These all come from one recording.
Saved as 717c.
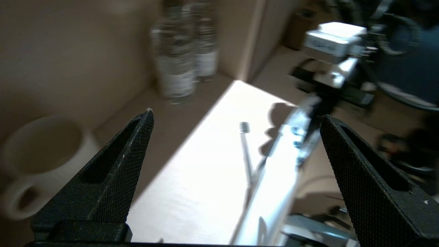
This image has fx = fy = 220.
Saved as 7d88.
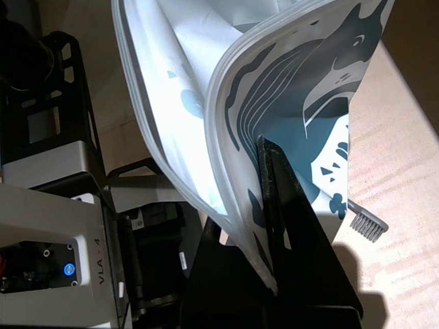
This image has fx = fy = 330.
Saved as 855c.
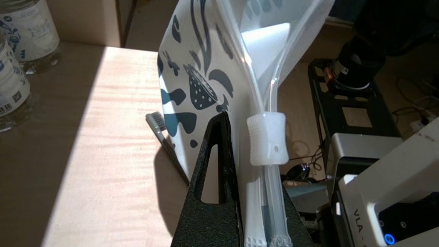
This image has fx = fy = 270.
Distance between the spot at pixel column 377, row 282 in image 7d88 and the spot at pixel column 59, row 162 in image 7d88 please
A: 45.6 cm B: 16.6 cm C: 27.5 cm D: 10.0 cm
A
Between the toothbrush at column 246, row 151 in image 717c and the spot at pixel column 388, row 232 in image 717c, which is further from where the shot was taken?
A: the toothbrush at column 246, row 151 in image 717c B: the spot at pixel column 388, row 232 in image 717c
A
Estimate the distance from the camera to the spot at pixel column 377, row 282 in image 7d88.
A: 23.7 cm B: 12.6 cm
A
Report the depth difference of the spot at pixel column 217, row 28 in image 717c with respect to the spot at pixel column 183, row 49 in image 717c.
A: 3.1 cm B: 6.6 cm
B
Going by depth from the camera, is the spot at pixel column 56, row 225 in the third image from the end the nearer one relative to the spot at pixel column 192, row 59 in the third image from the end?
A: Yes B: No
A
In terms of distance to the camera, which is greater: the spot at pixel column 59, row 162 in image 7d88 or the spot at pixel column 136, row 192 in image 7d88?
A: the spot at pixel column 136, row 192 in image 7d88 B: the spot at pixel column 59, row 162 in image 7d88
A
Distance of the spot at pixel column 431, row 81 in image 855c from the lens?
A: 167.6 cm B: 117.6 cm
A
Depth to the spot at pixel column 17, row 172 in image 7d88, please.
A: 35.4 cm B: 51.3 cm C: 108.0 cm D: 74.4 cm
B
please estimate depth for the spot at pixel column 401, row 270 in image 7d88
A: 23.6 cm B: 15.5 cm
A
